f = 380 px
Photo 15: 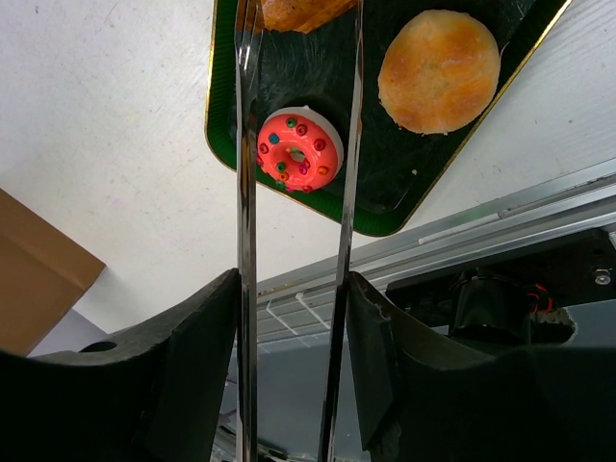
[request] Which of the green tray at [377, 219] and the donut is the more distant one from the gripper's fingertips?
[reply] The green tray.
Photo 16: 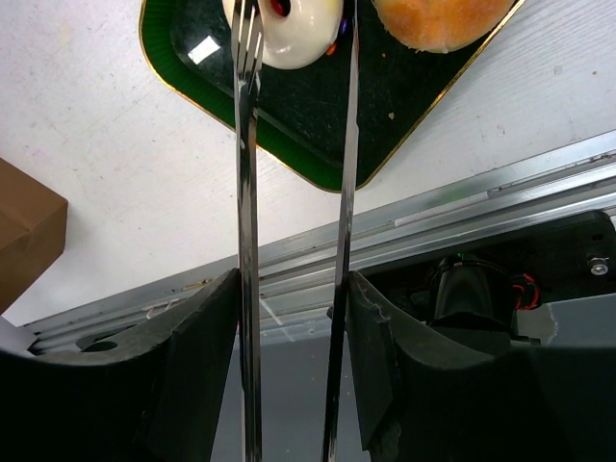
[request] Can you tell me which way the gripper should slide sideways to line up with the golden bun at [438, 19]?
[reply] Right.
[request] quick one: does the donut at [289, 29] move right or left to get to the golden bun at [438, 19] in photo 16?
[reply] Right.
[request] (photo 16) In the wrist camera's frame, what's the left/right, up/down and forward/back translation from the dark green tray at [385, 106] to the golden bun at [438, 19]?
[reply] Right: 1.0 cm, up: 1.6 cm and back: 7.2 cm.
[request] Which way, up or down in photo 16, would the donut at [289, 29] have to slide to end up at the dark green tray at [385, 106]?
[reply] Down.
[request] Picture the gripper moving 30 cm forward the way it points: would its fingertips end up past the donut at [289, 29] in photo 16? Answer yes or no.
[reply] Yes.
